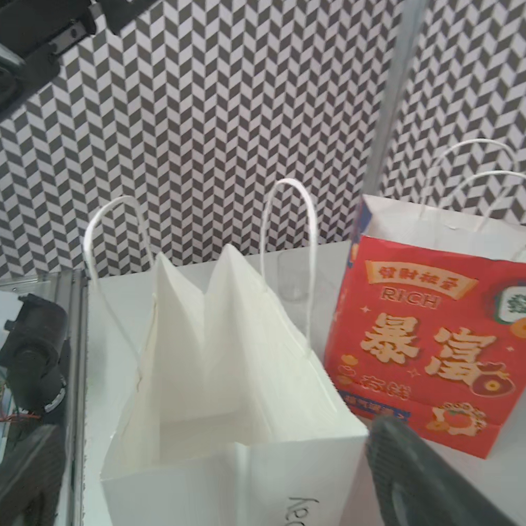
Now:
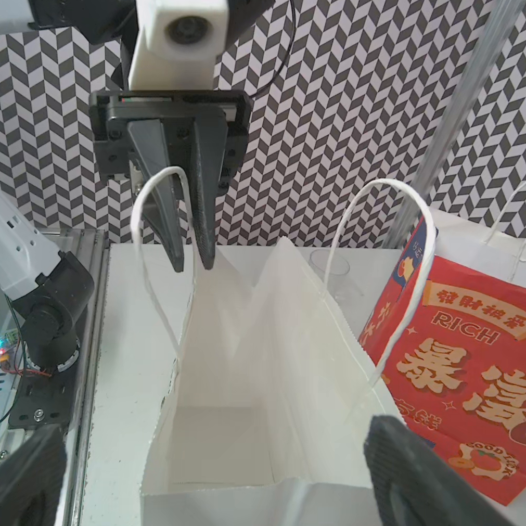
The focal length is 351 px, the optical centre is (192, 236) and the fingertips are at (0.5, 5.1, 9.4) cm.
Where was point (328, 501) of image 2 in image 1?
[273, 457]
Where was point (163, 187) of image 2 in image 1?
[115, 218]
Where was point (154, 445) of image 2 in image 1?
[117, 440]
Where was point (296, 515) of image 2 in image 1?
[246, 476]
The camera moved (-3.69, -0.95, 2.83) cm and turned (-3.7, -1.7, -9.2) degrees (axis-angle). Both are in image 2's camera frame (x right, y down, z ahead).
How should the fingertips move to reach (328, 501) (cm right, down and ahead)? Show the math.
Same point in image 1: (273, 457)
Lens distortion: small
Without the rotation = (273, 457) rotated by (3.7, 1.7, 9.2) degrees = (247, 438)
Shift in x = 247 - 328 = -81 px
Pixels from centre = 247 - 192 = 55 px
Depth = (focal length * move right - pixels from centre * move ahead) / shift = (351 * (-3.69) - 55 * 2.83) / (-81) = (-1295.19 - 155.65) / (-81) = -1450.84 / (-81) = 17.9 cm
Right of the camera ≈ 6.9 cm
Down from the camera ≈ 12.6 cm
Offset = (right, down, depth) - fingertips = (6.9, 12.6, 17.9) - (0.5, 5.1, 9.4) = (6.4, 7.5, 8.5) cm
If I closed now, would that point be between the fingertips? no
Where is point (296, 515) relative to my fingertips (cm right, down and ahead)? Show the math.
Same point in image 1: (246, 476)
Lens distortion: small
Without the rotation = (246, 476) rotated by (3.7, 1.7, 9.2) degrees = (218, 451)
Shift in x = 218 - 296 = -78 px
Pixels from centre = 218 - 192 = 26 px
Depth = (focal length * move right - pixels from centre * move ahead) / shift = (351 * (-3.69) - 26 * 2.83) / (-78) = (-1295.19 - 73.58) / (-78) = -1368.77 / (-78) = 17.5 cm
Right of the camera ≈ 5.2 cm
Down from the camera ≈ 13.0 cm
Offset = (right, down, depth) - fingertips = (5.2, 13.0, 17.5) - (0.5, 5.1, 9.4) = (4.7, 7.9, 8.1) cm
If I closed now, would that point be between the fingertips? no
